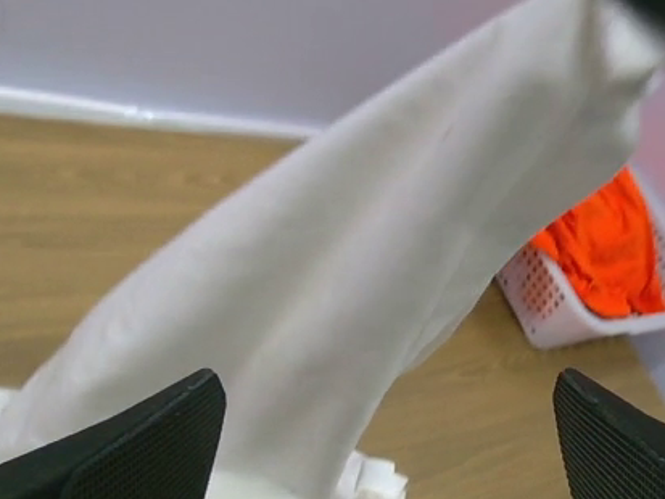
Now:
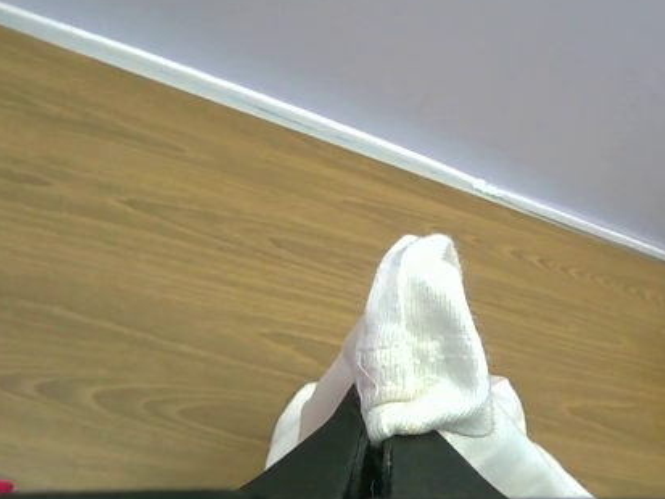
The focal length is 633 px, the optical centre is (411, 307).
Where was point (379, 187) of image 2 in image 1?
out of view
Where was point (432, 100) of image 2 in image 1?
[14, 20]
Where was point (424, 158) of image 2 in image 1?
[44, 96]
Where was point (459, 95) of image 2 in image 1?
[46, 7]
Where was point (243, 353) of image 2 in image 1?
out of view
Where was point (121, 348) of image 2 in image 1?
out of view
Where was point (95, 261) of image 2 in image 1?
out of view
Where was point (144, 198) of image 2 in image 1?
out of view
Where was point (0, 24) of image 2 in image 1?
out of view
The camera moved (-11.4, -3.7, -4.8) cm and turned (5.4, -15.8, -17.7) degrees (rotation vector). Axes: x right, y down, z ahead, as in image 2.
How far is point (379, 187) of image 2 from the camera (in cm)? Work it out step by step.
Match in image 1: out of view, so can't triangulate
Depth ≈ 63.8 cm
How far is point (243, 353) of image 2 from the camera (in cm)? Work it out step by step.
Match in image 1: out of view, so can't triangulate
Depth ≈ 48.8 cm
